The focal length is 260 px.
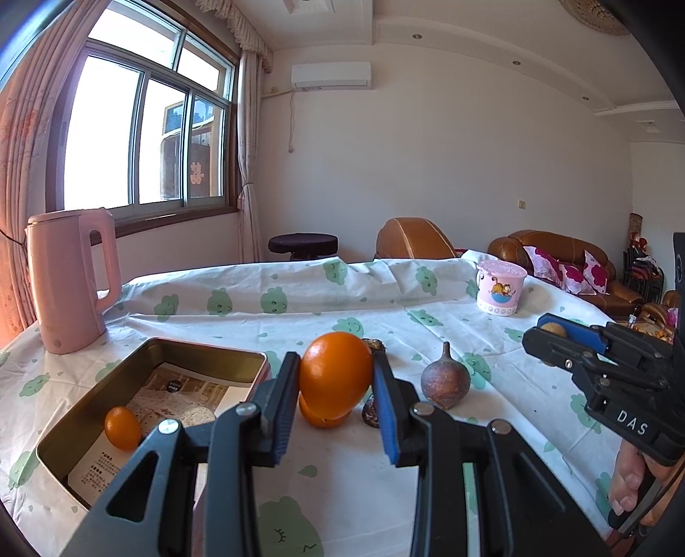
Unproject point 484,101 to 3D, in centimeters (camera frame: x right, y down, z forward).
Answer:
(157.6, -202.5, 186.8)

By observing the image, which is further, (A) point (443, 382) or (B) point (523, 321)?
(B) point (523, 321)

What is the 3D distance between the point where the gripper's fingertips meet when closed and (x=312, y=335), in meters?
0.225

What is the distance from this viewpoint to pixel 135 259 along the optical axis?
108.8 centimetres

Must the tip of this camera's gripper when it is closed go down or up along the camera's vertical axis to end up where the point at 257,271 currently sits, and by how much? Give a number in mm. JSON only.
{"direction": "up", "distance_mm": 74}

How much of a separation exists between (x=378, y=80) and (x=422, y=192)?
1277 millimetres

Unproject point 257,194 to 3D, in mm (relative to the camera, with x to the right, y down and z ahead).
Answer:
(-789, -1001, 2442)

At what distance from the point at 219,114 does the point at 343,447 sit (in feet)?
8.444

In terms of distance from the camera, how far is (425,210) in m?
2.377

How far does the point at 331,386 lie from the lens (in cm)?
10.2

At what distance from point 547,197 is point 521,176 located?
1.477 ft

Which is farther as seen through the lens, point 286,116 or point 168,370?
point 286,116

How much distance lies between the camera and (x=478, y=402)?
0.219 m

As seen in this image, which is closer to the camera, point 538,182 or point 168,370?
point 168,370

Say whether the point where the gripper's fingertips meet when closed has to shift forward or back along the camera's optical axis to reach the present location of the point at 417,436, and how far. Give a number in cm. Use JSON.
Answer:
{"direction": "back", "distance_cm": 6.1}

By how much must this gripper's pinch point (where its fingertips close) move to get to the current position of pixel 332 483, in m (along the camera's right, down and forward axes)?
(-0.001, 0.099, 0.019)

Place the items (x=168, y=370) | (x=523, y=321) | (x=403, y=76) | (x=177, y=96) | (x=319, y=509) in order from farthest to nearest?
(x=403, y=76), (x=177, y=96), (x=523, y=321), (x=168, y=370), (x=319, y=509)

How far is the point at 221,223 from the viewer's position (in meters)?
1.983

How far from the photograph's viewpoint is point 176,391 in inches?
8.71

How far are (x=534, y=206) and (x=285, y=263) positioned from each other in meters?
3.012

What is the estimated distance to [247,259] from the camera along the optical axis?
2.330 m

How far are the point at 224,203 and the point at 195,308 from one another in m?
2.044

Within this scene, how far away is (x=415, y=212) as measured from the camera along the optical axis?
94.35 inches

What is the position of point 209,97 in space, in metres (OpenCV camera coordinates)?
(-1.018, -1.577, 1.488)

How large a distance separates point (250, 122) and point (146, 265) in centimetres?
157.8

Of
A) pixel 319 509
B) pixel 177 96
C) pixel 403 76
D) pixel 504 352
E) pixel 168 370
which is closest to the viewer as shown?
pixel 319 509

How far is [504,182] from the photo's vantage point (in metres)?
2.151
